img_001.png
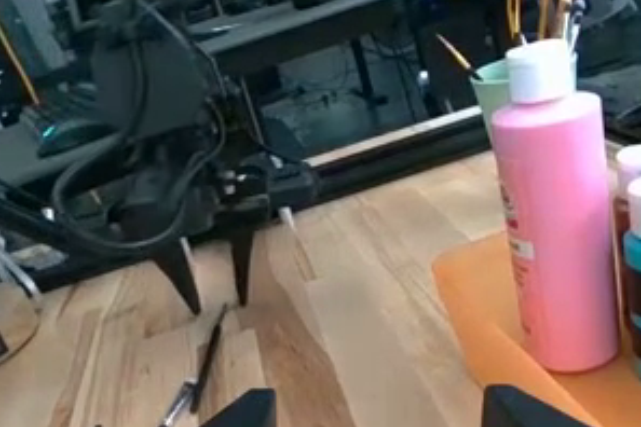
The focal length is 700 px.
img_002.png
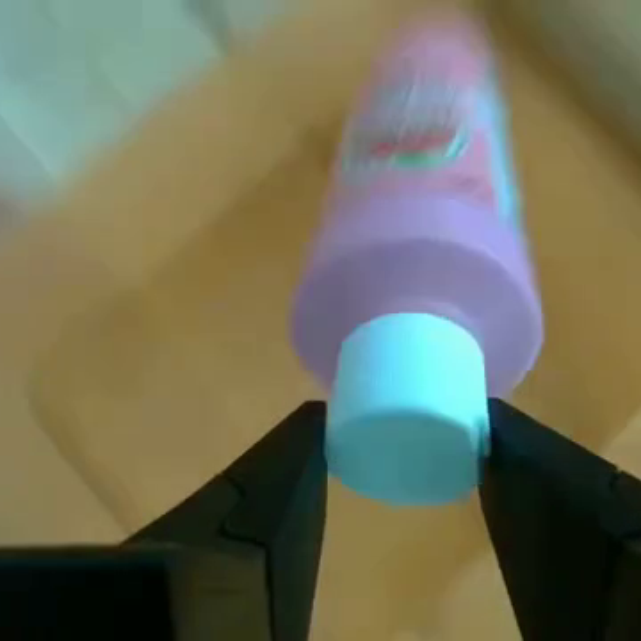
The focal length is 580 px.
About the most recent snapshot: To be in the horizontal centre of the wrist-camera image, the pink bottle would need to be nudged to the left.
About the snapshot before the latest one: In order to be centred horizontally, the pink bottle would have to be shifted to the left.
